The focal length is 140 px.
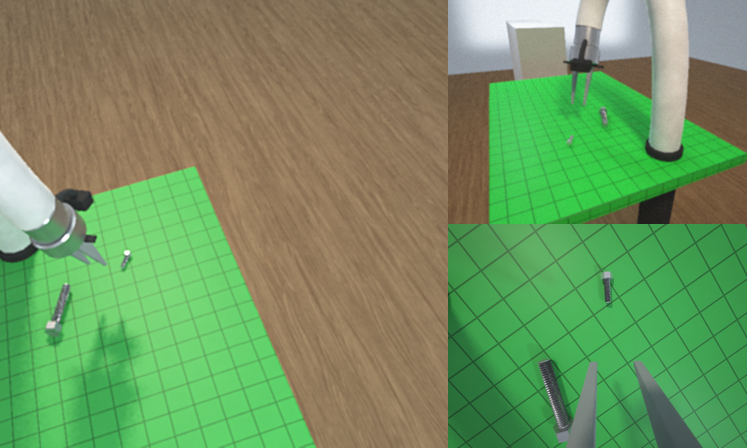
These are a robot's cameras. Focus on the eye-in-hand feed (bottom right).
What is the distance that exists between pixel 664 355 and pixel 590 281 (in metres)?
0.14

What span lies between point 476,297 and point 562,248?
12.0cm

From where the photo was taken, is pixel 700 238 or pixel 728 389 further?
pixel 728 389

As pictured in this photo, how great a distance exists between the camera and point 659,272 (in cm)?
17.8

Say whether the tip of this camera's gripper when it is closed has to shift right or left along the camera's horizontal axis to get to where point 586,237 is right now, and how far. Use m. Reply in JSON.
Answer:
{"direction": "left", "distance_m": 0.027}

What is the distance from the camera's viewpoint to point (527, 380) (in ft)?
0.60

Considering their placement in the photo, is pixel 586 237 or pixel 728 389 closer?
pixel 586 237

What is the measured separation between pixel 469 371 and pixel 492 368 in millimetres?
30

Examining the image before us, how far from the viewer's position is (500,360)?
177 millimetres

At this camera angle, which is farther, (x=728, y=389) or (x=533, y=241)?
(x=728, y=389)

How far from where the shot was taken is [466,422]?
0.600 feet

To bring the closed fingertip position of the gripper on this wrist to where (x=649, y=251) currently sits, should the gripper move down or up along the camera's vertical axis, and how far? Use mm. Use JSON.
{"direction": "up", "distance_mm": 128}

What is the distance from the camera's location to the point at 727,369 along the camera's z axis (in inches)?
7.83

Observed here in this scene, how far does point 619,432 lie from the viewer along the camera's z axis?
199mm

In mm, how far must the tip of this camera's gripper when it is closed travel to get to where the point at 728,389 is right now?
210

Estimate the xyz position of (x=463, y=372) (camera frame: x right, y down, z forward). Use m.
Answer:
(-0.171, 0.047, 0.176)

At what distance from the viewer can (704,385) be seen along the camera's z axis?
7.85 inches

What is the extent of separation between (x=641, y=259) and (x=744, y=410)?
0.27 metres

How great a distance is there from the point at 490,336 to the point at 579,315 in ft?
0.38

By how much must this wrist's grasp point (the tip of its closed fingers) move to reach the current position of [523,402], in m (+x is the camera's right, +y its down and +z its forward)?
(-0.113, 0.068, 0.077)

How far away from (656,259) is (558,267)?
124 millimetres

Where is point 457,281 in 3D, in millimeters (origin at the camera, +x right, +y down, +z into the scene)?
(-166, -65, 164)

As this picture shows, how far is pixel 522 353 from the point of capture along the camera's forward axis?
178mm

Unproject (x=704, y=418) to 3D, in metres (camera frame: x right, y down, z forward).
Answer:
(0.159, 0.124, 0.205)

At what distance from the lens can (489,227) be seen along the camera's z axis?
0.16 metres
